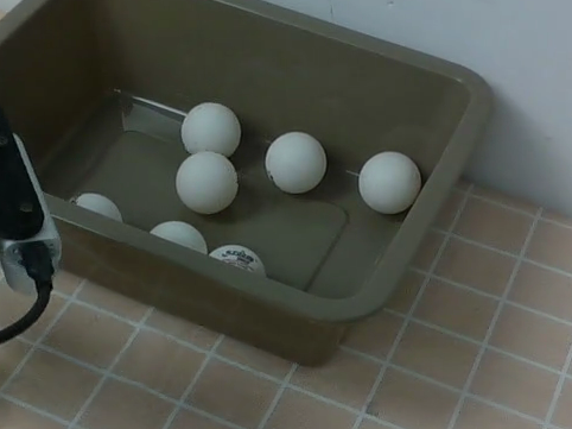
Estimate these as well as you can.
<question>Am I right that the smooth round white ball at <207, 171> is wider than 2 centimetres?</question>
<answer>yes</answer>
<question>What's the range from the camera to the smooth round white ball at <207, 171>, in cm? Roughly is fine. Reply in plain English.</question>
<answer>Seen from the camera, the smooth round white ball at <207, 171> lies at a depth of 69 centimetres.</answer>
